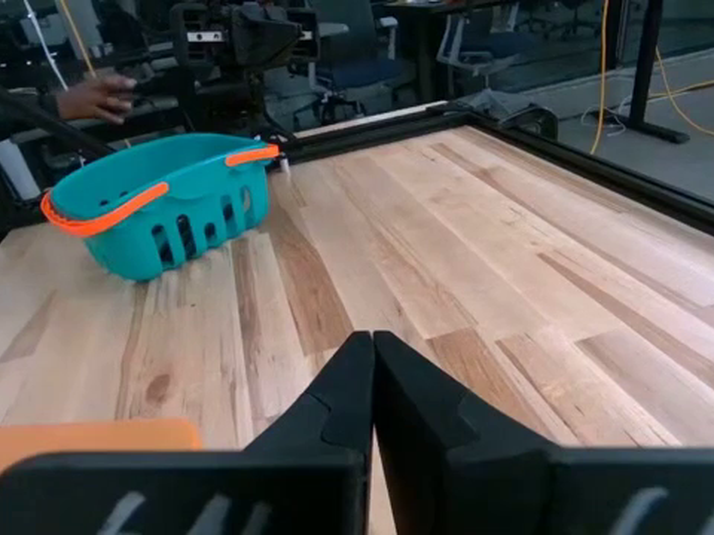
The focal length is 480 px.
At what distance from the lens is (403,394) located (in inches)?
2.99

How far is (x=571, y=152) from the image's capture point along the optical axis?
60.7cm

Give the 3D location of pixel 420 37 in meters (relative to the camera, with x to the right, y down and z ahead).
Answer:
(0.358, -1.323, 2.789)

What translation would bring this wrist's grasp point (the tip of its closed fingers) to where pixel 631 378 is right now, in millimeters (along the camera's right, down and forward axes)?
(167, 51, 200)

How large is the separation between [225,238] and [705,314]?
0.436 meters

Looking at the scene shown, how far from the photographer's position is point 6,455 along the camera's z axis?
24.7cm

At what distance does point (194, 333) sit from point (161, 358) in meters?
0.035

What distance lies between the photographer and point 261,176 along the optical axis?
1.743 ft

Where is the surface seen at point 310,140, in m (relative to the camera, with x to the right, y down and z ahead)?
(-0.079, -0.212, 0.798)

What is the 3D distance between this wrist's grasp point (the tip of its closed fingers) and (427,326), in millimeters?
272

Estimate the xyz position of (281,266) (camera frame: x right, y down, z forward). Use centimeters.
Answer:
(-7.6, -0.1, 47.9)

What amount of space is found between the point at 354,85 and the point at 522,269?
306.9 cm

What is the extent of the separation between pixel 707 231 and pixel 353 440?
490 mm

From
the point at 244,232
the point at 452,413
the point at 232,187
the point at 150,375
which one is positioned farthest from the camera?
the point at 244,232

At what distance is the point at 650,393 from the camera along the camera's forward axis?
0.298m

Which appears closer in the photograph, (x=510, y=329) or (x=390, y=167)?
(x=510, y=329)

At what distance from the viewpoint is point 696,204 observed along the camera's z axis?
1.482ft

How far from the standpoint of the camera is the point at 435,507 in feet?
0.207

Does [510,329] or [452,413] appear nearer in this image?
[452,413]

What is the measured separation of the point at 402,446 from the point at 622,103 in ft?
13.086

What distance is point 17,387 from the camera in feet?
1.197

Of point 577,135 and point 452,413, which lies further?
point 577,135

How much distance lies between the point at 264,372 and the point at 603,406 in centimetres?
22.2

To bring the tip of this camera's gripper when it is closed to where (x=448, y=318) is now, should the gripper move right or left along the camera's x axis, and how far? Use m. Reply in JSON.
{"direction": "right", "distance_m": 0.067}

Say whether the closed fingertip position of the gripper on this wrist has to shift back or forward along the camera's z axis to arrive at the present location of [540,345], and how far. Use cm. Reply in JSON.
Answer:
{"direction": "forward", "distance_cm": 23.4}

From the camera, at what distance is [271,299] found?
43.1cm

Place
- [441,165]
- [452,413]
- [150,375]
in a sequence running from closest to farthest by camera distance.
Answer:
1. [452,413]
2. [150,375]
3. [441,165]
